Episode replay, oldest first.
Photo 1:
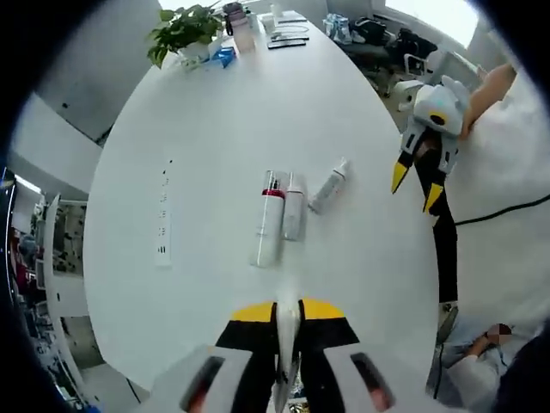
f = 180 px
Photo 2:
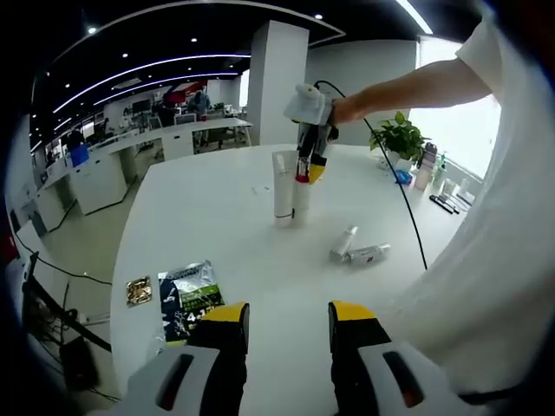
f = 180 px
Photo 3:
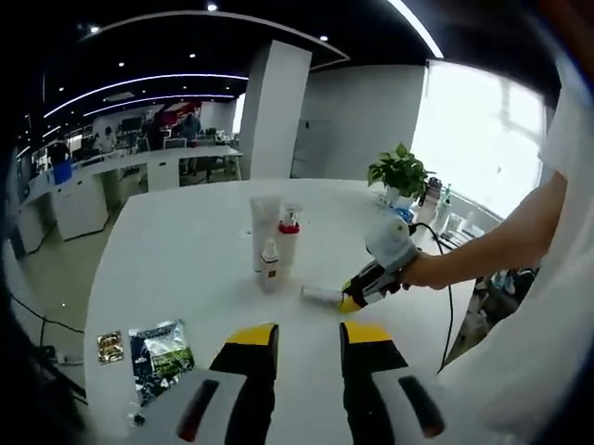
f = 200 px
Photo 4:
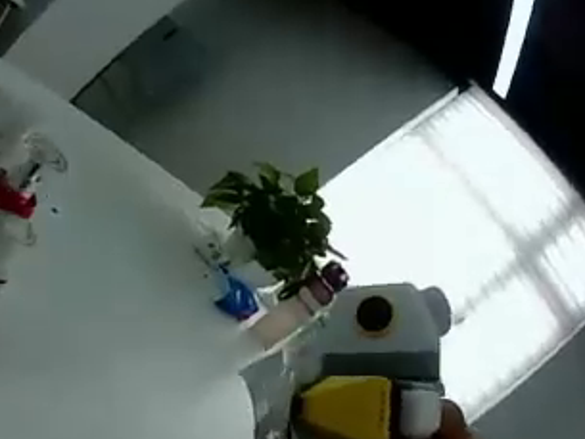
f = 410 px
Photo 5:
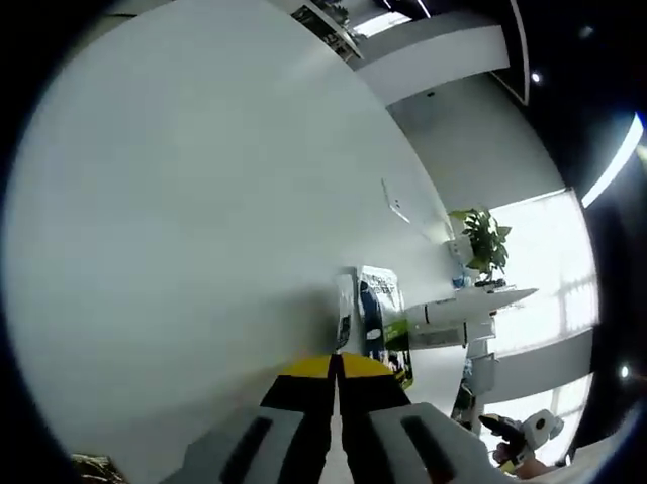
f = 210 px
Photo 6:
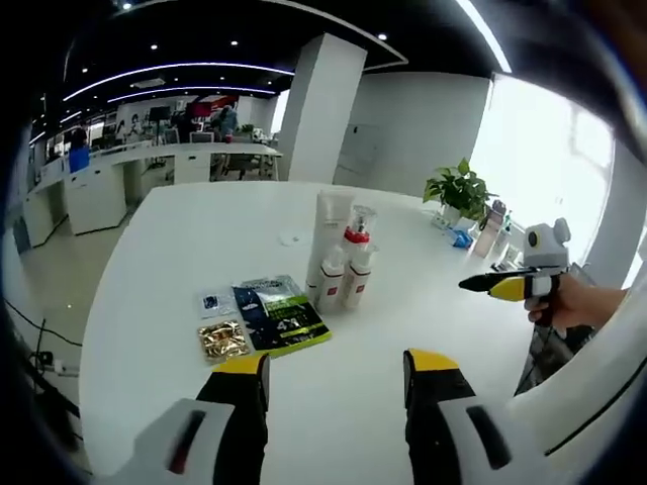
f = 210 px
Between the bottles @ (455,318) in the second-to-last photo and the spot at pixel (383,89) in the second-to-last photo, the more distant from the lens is the spot at pixel (383,89) in the second-to-last photo.
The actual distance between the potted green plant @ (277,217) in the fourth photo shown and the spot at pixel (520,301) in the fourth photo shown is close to 186 centimetres.
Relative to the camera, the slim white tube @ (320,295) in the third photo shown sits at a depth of 38 centimetres.
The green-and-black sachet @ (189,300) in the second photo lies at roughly 26 centimetres from the camera.
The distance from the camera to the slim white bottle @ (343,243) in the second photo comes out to 39 centimetres.
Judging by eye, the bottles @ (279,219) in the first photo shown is 30 centimetres from the camera.
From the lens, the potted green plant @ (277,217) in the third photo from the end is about 105 centimetres away.
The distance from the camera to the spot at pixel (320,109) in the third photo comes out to 301 centimetres.
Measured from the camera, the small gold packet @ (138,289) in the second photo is 25 centimetres away.
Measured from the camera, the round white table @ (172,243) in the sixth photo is 39 centimetres away.
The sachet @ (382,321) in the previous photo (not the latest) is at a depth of 21 centimetres.
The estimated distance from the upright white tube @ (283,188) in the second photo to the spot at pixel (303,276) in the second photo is 19 centimetres.
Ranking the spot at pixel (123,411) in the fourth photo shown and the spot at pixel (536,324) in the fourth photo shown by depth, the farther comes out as the spot at pixel (536,324) in the fourth photo shown.
